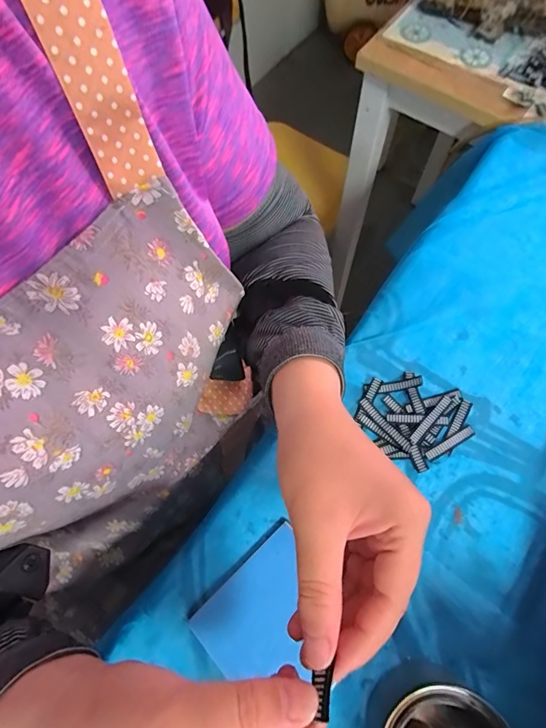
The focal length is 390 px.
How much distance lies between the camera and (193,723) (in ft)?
0.501

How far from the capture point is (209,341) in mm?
284

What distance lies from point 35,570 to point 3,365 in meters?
0.145

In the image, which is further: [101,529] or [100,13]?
[101,529]

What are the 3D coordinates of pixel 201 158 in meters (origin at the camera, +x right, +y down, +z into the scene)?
(-0.044, -0.125, 0.237)

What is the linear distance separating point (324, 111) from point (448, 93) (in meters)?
1.489

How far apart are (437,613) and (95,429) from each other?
0.274m

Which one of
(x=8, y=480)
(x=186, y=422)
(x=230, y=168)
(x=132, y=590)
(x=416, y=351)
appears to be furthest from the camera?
(x=132, y=590)

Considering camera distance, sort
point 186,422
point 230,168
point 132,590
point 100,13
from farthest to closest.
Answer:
point 132,590, point 186,422, point 230,168, point 100,13

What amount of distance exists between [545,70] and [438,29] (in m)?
0.151

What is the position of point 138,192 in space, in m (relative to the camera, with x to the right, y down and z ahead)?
(-0.071, -0.090, 0.206)

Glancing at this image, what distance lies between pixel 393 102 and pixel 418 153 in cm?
103.2

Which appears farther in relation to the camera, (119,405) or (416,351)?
(416,351)

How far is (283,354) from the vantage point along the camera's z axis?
256mm

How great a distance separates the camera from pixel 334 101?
1.706 m

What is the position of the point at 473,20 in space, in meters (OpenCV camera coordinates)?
(0.262, -0.449, 0.509)

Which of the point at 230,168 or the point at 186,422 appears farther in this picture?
the point at 186,422

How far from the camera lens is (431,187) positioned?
4.543ft

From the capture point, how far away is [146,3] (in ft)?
0.590

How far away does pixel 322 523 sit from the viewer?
0.188 metres

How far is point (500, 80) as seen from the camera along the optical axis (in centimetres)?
48.3

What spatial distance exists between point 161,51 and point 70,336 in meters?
0.151

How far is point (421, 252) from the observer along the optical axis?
397 millimetres
